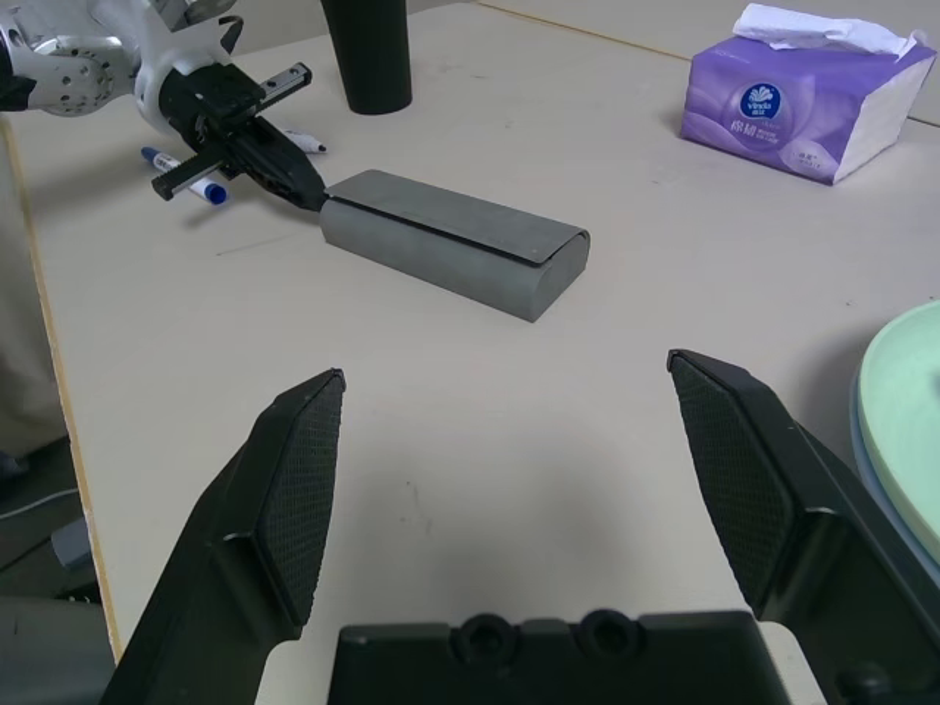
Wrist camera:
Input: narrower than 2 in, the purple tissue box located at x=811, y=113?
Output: No
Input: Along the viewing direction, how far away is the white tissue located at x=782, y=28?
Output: 0.388 m
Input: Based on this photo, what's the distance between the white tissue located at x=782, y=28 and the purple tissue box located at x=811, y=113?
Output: 0.074 m
